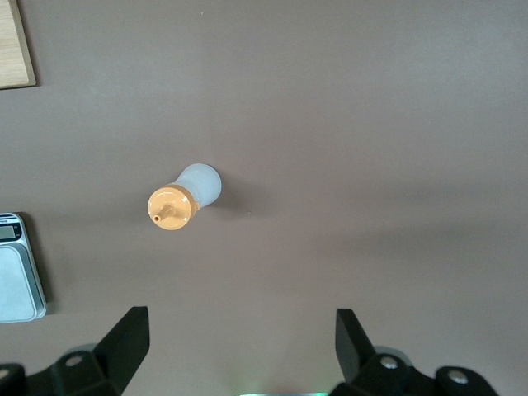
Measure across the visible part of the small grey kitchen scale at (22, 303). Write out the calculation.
Physical size ~ 17.9 cm
Edges: (23, 223), (23, 321)
Apparent size = 321 - 223 = 98 px
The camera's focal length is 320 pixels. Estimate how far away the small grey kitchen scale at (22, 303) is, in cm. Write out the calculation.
Depth = focal length * physical size / apparent size = 320 * 17.9 / 98 = 58.4 cm
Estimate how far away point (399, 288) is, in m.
0.561
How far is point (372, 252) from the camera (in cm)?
54.7
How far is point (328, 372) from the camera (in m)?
0.610
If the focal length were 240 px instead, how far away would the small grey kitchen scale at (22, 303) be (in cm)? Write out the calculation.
Depth = focal length * physical size / apparent size = 240 * 17.9 / 98 = 43.8 cm
